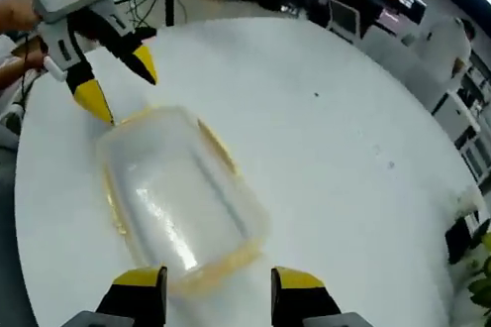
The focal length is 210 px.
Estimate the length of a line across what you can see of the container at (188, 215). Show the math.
Physical size: about 16.1 cm
Edge pixels: (122, 233), (234, 162)
Apparent size = sqrt((234 - 122)^2 + (233 - 162)^2) = 133 px
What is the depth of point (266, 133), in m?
0.300
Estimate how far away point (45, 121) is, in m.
0.305
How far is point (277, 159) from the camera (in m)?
0.276
